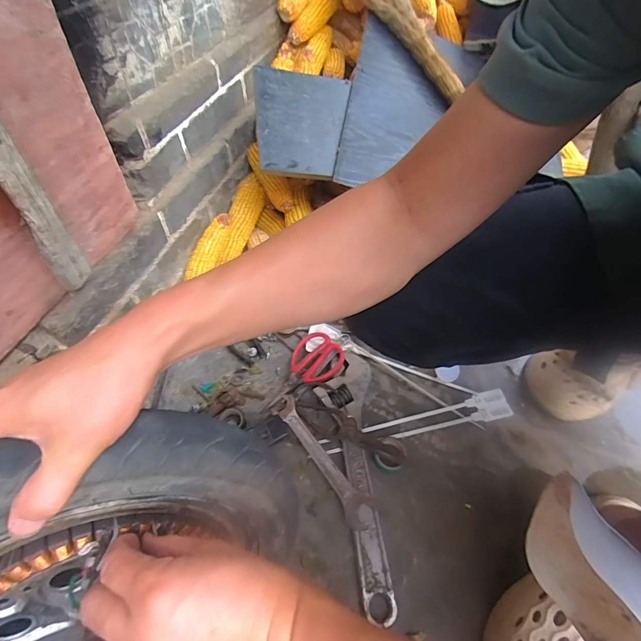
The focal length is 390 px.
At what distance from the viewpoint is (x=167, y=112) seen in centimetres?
60.4

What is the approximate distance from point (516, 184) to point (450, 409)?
0.39m

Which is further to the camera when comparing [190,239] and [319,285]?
[190,239]

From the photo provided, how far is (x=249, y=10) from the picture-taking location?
2.577 feet

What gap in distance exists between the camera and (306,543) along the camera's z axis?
0.50 m

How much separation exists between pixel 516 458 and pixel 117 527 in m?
0.53

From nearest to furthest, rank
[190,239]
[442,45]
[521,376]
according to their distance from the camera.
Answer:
[521,376] < [190,239] < [442,45]

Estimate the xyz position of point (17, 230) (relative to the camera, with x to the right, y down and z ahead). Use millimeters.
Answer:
(-332, -99, 427)

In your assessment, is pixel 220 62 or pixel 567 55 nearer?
pixel 567 55

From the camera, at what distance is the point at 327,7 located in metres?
0.92

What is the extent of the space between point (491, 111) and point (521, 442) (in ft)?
1.63

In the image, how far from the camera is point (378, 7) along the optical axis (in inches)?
31.48

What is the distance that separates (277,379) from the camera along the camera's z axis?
0.64m

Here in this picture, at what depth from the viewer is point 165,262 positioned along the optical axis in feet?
2.16

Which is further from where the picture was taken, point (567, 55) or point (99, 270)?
point (99, 270)

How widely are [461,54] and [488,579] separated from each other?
1.01 metres

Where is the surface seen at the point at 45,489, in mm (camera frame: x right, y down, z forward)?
(-149, 91, 210)

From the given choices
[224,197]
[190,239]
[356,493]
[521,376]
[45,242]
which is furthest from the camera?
[224,197]

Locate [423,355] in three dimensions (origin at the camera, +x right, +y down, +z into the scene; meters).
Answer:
(0.109, 0.037, 0.409)

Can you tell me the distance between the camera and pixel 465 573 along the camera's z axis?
47.8cm

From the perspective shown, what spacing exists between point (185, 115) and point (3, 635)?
2.231ft

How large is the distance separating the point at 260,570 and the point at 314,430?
1.159ft

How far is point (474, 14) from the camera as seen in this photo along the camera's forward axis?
3.068ft
